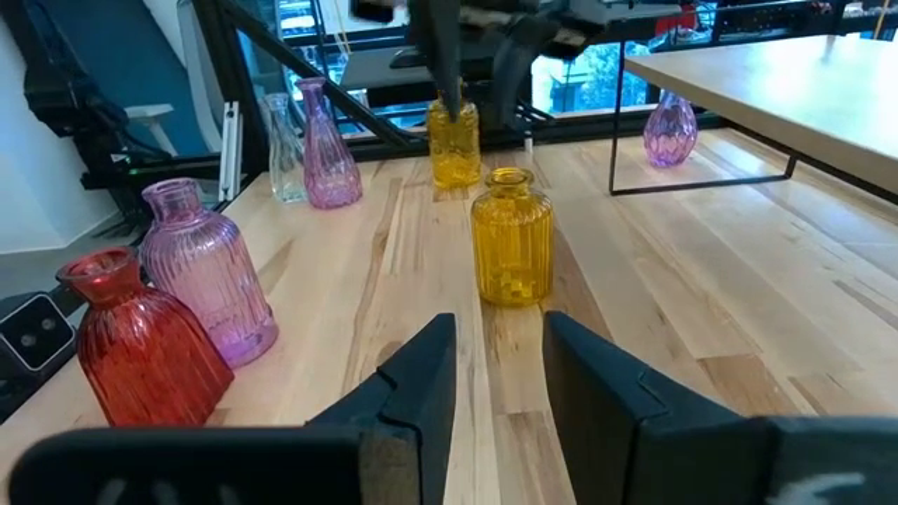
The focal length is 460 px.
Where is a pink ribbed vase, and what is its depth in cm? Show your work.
Location: (194, 257)
Endpoints: (150, 206), (274, 340)
Size in the image = √((274 − 150)² + (340 − 206)²) = 183 px
Physical size ≈ 12.2 cm
Distance from the camera = focal length × physical size / size in the image = 460 × 12.2 / 183 = 30.7 cm
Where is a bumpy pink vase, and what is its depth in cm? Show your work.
Location: (671, 126)
Endpoints: (649, 122), (694, 145)
Size in the image = √((694 − 649)² + (145 − 122)²) = 51 px
Physical size ≈ 6.0 cm
Distance from the camera = focal length × physical size / size in the image = 460 × 6.0 / 51 = 54.1 cm
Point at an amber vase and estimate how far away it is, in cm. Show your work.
Location: (512, 209)
Endpoints: (512, 169), (512, 305)
Size in the image = 305 − 169 = 136 px
Physical size ≈ 10.2 cm
Distance from the camera = focal length × physical size / size in the image = 460 × 10.2 / 136 = 34.5 cm
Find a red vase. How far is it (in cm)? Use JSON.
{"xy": [160, 376], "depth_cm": 25.7}
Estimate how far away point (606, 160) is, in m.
0.62
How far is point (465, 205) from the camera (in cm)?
53.0
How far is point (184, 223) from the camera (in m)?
0.28
